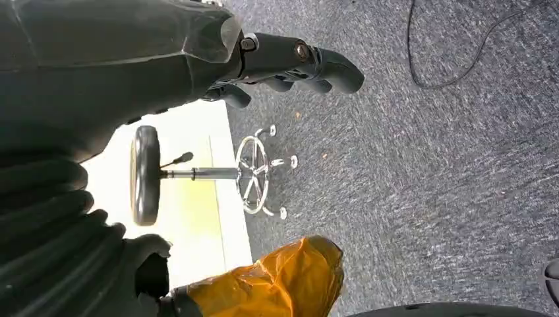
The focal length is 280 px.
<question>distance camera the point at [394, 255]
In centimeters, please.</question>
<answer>56.0 centimeters</answer>
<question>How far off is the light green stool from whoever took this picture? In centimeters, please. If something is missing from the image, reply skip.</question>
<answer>skip</answer>
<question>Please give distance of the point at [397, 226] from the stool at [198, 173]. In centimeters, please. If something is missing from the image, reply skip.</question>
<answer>57.2 centimeters</answer>
